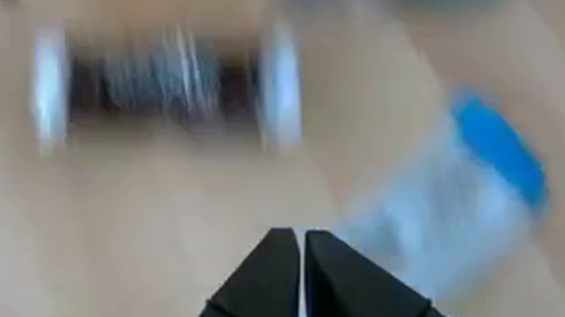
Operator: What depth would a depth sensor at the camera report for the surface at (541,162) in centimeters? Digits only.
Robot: 18.0
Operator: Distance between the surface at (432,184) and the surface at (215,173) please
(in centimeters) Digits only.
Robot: 6.2
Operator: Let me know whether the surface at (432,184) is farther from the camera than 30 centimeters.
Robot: no
